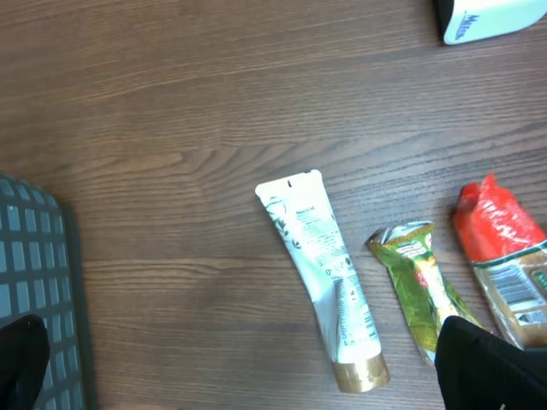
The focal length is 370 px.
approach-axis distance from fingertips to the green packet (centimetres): 21
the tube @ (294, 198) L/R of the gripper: right
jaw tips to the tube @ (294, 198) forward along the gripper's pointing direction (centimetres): 27
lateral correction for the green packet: right
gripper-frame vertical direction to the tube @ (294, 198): down
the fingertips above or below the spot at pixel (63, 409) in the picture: above
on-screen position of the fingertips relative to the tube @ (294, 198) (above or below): below
